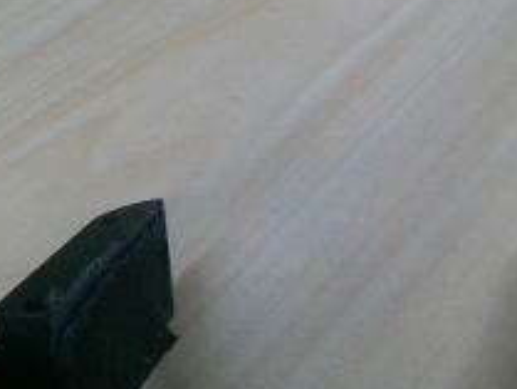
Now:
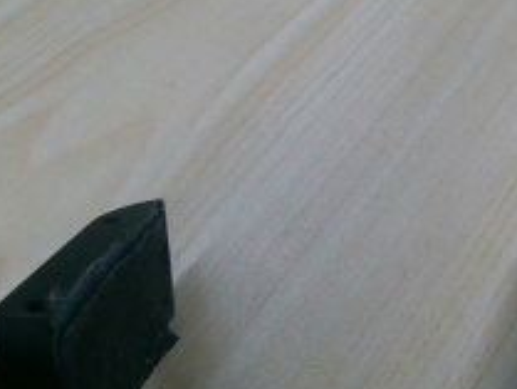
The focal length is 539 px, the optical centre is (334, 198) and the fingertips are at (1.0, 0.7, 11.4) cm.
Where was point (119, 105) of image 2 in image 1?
[181, 116]
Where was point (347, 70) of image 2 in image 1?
[414, 97]
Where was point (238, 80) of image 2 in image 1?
[302, 99]
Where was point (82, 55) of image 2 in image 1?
[148, 62]
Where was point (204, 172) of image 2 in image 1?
[262, 192]
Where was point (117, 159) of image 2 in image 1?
[176, 172]
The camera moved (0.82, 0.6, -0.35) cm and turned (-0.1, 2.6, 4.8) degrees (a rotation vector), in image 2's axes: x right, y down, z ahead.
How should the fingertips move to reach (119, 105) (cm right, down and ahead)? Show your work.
In image 1: (181, 116)
Lens distortion: small
With the camera's turn undone = (181, 116) rotated by (0.1, -2.6, -4.8) degrees = (148, 128)
Shift in x = 148 - 119 = 29 px
Pixels from centre = 148 - 334 = -186 px
Depth = (focal length * move right - pixels from centre * move ahead) / shift = (539 * 0.82 - (-186) * (-0.35)) / 29 = (441.98 - 65.1) / 29 = 376.88 / 29 = 13.0 cm
Right of the camera = (x - centre x) * depth / focal length = (119 - 334) * 13.0 / 539 = -5.2 cm
Down from the camera = (y - centre y) * depth / focal length = (105 - 198) * 13.0 / 539 = -2.2 cm
Offset = (right, down, depth) - fingertips = (-5.2, -2.2, 13.0) - (1.0, 0.7, 11.4) = (-6.2, -2.9, 1.6) cm
Is that point where the fingertips would close? no
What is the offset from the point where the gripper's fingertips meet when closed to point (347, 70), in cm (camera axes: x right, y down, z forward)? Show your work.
In image 1: (414, 97)
Lens distortion: small
With the camera's turn undone = (414, 97) rotated by (0.1, -2.6, -4.8) degrees = (380, 91)
Shift in x = 380 - 347 = 33 px
Pixels from centre = 380 - 334 = 46 px
Depth = (focal length * move right - pixels from centre * move ahead) / shift = (539 * 0.82 - 46 * (-0.35)) / 33 = (441.98 - (-16.1)) / 33 = 458.08 / 33 = 13.9 cm
Right of the camera = (x - centre x) * depth / focal length = (347 - 334) * 13.9 / 539 = 0.3 cm
Down from the camera = (y - centre y) * depth / focal length = (70 - 198) * 13.9 / 539 = -3.3 cm
Offset = (right, down, depth) - fingertips = (0.3, -3.3, 13.9) - (1.0, 0.7, 11.4) = (-0.7, -4.0, 2.5) cm
Is that point where the fingertips would close? no
